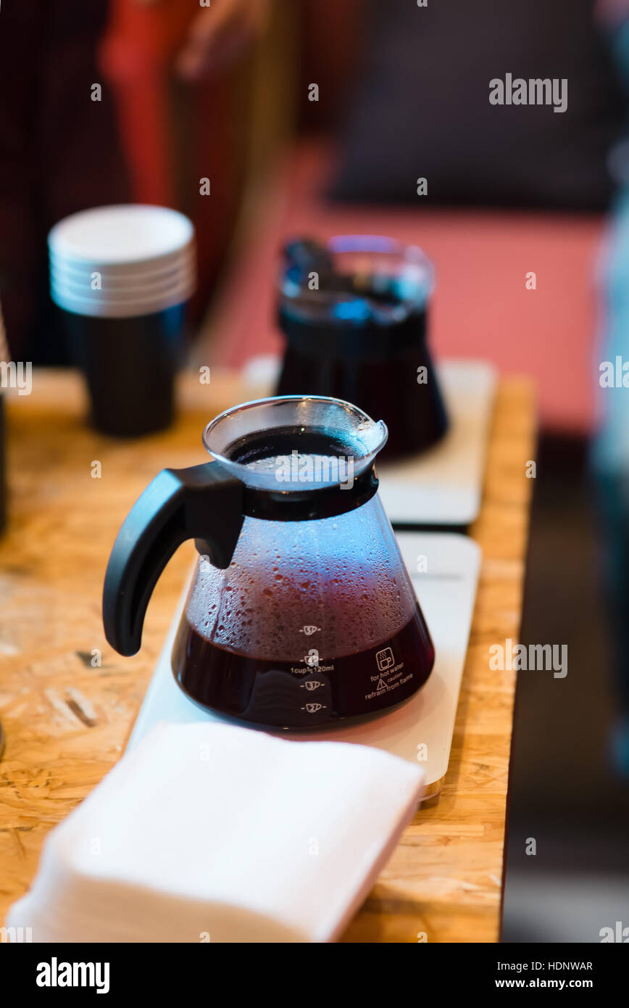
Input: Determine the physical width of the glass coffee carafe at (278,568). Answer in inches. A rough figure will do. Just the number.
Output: 5
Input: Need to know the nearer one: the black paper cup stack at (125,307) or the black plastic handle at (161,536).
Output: black plastic handle
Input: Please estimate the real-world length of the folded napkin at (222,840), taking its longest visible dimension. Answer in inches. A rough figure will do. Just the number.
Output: 6
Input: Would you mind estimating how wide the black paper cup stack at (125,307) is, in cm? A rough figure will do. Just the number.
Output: 7
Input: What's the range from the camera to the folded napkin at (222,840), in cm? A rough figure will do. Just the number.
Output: 65
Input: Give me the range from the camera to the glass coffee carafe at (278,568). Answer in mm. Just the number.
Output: 716
